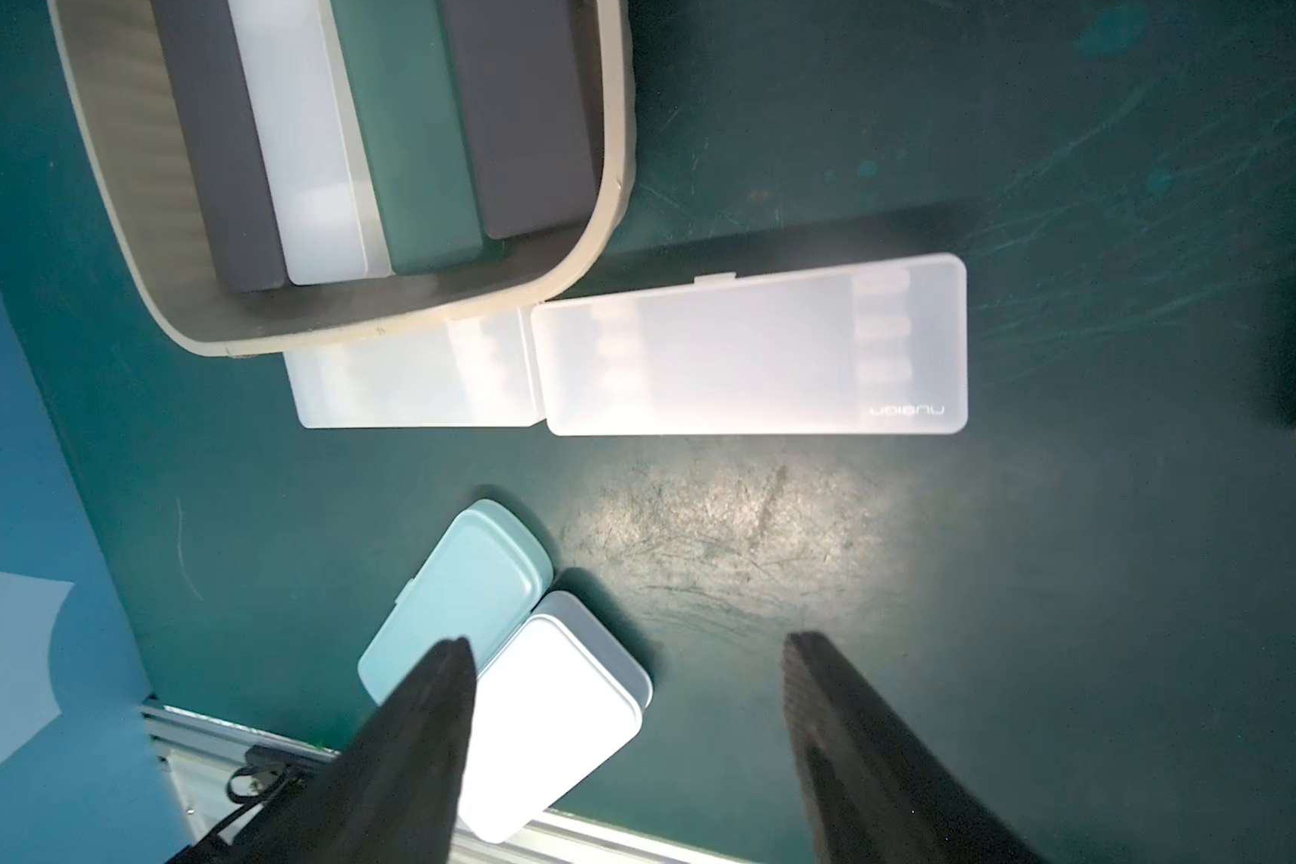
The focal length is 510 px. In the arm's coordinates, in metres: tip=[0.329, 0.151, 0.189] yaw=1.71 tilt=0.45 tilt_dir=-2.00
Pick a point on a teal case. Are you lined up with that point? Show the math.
Teal case: pixel (483, 581)
Where the gripper would land: (755, 436)
Offset right in the picture ≈ -0.165 m
Offset up in the picture ≈ -0.115 m
Picture right, in the arm's axes = (cos(yaw), sin(yaw)) = (cos(1.71), sin(1.71)) = (-0.139, 0.990)
Picture up, in the arm's axes = (-sin(yaw), cos(yaw)) = (-0.990, -0.139)
Move = offset right × picture right + offset up × picture up = -0.165 × (-0.139, 0.990) + (-0.115) × (-0.990, -0.139) = (0.137, -0.147) m
Target = tip + move = (0.329, 0.151) + (0.137, -0.147) = (0.466, 0.004) m
Length of the move = √(0.137² + (-0.147)²) = 0.201 m
Lined up (within 0.02 m)? 0.201 ≥ 0.02, so no
